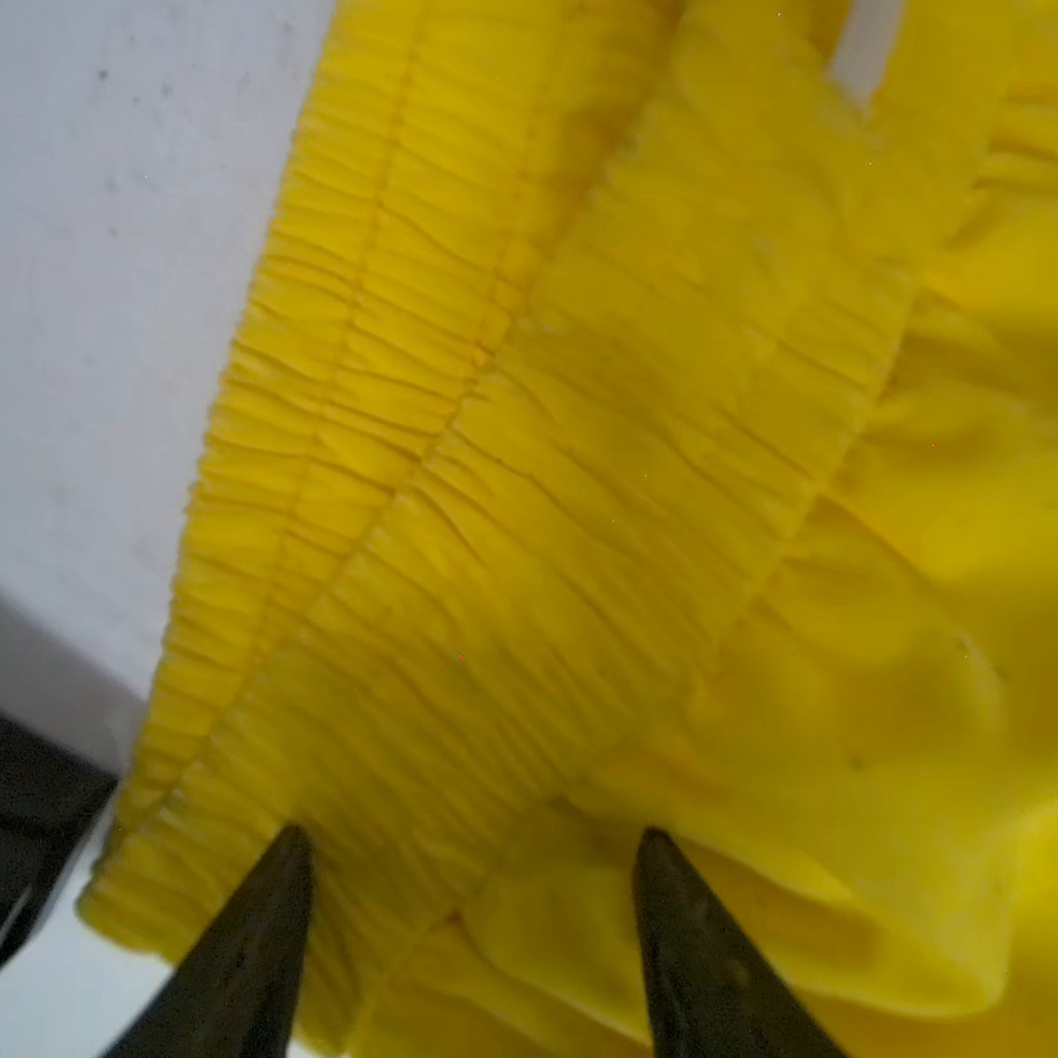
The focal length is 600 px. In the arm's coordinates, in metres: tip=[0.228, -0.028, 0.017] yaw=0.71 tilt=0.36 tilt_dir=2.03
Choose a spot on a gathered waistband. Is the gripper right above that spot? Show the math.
Gathered waistband: at (450, 513)
Going straight down, the gripper lands at: (461, 859)
Error right in the picture ≈ -0.001 m
Error up in the picture ≈ 0.052 m
Picture right, in the arm's axes = (cos(yaw), sin(yaw)) = (cos(0.71), sin(0.71)) = (0.758, 0.652)
Picture up, in the arm's axes = (-sin(yaw), cos(yaw)) = (-0.652, 0.758)
Move = error right × picture right + error up × picture up = -0.001 × (0.758, 0.652) + 0.052 × (-0.652, 0.758) = (-0.035, 0.039) m
New position = tip + move = (0.228, -0.028) + (-0.035, 0.039) = (0.193, 0.011) m
Distance to move = √((-0.035)² + 0.039²) = 0.052 m
Lined up (within 0.02 m)? 0.052 ≥ 0.02, so no
